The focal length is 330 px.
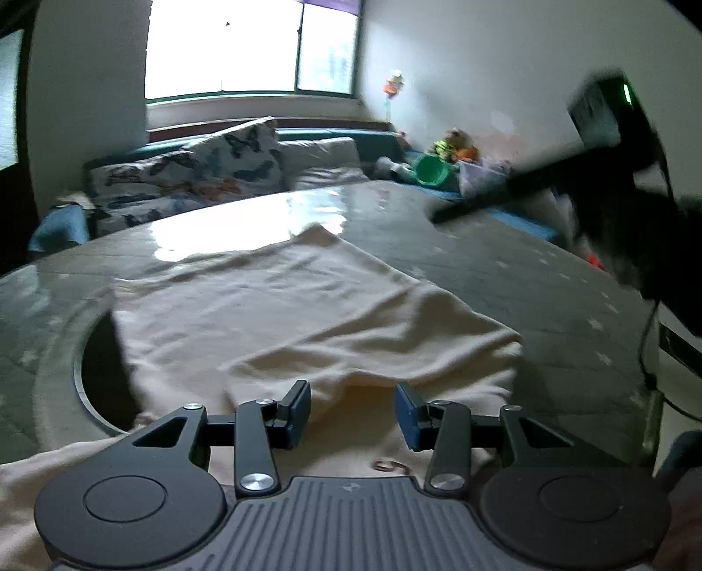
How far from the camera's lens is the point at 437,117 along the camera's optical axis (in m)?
2.304

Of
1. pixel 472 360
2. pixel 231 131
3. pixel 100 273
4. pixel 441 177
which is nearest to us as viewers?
pixel 472 360

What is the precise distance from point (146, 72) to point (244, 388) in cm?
209.1

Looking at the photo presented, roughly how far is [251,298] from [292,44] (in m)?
3.144

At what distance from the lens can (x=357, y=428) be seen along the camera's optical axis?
18.6cm

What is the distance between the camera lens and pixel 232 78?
7.015ft

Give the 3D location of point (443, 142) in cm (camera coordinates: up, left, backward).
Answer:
(129.6, -70.3, -225.4)

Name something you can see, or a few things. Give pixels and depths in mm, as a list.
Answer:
- green bowl [430,169]: 2197 mm
- grey star-quilted table [527,281]: 396 mm
- cream garment [281,307]: 300 mm

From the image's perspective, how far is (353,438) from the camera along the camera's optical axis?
0.181 metres

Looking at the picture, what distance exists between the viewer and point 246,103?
2226 mm

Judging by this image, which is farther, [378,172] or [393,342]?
[378,172]

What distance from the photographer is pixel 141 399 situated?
0.588 ft

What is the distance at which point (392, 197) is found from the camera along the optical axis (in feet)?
2.212

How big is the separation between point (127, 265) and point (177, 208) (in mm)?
1305

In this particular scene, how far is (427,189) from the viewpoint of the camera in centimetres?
217.5

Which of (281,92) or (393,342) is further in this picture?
(281,92)

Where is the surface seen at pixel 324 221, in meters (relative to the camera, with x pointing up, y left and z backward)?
(0.139, 0.047, -0.508)

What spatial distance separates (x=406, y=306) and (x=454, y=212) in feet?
0.318
